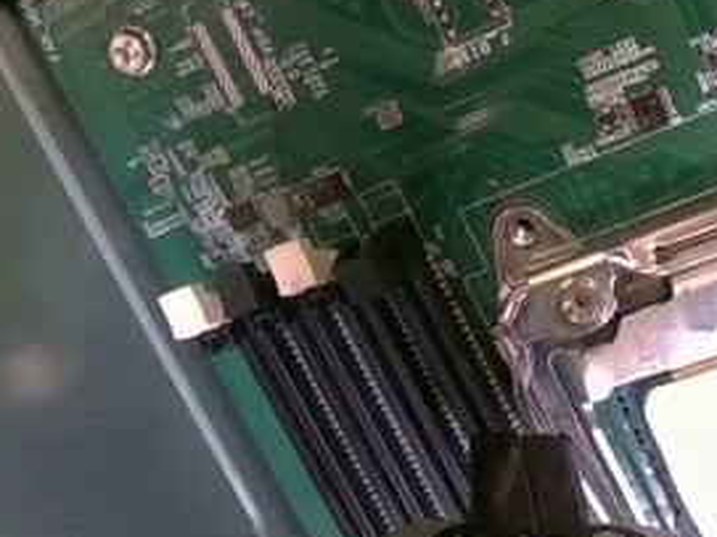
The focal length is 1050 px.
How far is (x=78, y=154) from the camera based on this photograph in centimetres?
18.1

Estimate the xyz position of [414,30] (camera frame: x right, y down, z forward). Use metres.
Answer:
(0.009, -0.037, 0.158)

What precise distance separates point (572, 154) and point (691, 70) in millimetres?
22

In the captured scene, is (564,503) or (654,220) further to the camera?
(654,220)

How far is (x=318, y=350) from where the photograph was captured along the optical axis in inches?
7.10

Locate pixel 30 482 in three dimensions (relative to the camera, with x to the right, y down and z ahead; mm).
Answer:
(-46, 30, 154)

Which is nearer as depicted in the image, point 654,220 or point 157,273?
point 654,220

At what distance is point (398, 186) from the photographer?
6.65 inches

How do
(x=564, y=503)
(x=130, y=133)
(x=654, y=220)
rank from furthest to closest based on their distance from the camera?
(x=130, y=133) > (x=654, y=220) > (x=564, y=503)

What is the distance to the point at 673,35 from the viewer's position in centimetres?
14.6

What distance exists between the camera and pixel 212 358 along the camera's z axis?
19.1 cm

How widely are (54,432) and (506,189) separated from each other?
77mm

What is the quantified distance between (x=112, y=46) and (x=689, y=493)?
118mm

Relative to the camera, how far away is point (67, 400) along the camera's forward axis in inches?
6.50

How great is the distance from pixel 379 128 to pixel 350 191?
0.040 feet

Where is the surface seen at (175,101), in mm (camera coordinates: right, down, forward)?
(-30, -28, 175)

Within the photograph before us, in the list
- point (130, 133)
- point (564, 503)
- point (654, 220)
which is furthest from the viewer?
point (130, 133)

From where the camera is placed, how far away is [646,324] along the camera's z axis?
0.157 meters

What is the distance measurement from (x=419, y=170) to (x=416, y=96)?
0.48 inches

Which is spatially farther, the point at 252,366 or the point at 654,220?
the point at 252,366

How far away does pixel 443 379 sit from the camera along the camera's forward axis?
17.6cm

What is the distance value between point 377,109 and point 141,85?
0.041 metres

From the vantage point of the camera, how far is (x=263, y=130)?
172mm
